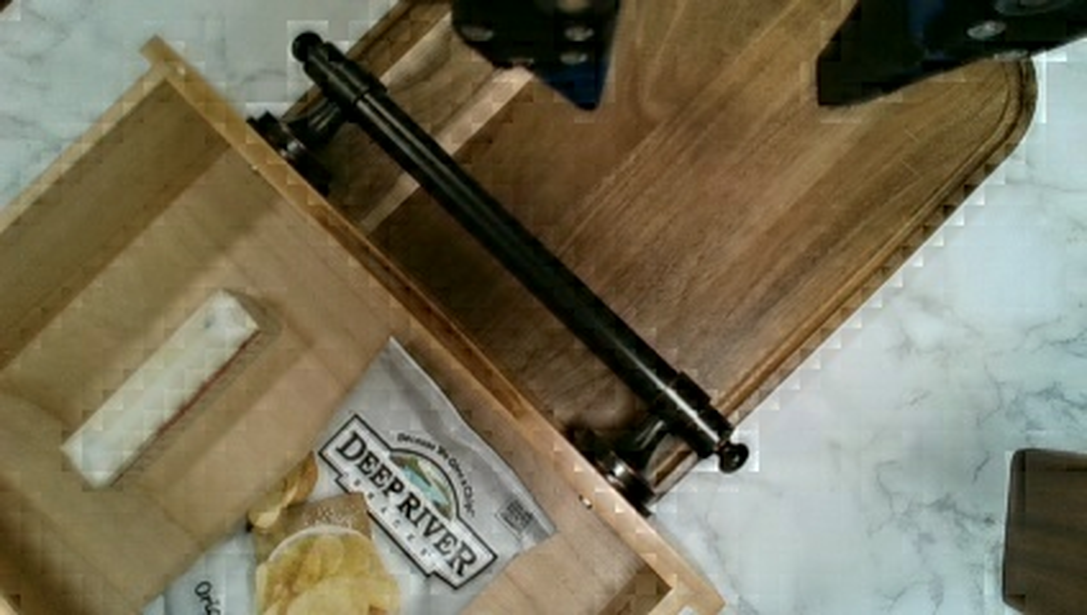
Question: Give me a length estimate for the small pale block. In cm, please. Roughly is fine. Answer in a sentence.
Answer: The overall length of the small pale block works out to 11 centimeters.

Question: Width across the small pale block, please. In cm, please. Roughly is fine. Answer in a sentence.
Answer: The small pale block has a width of 3 centimeters.

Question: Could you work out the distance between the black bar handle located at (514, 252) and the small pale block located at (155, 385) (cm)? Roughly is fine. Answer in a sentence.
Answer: The direct distance between the black bar handle and the small pale block works out to 20 centimeters.

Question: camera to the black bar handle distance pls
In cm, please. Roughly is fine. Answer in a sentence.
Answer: The camera is separated from the black bar handle by 38 centimeters.

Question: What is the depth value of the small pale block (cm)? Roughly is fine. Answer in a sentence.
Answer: From where the picture was taken, the small pale block is about 40 centimeters away.

